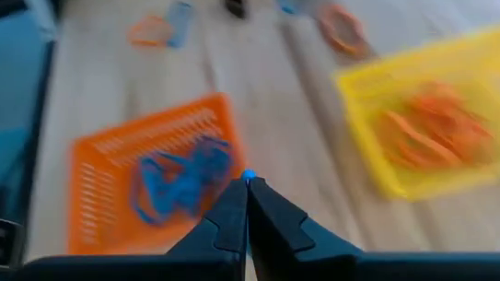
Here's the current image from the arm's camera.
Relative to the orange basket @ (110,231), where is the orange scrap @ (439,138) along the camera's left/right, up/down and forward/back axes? 28.6 centimetres to the right; 8.6 centimetres up; 2.8 centimetres back
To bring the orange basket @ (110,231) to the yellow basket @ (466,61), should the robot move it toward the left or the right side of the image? right
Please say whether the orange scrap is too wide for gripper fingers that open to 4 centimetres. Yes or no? yes
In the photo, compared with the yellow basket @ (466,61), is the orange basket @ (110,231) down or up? down
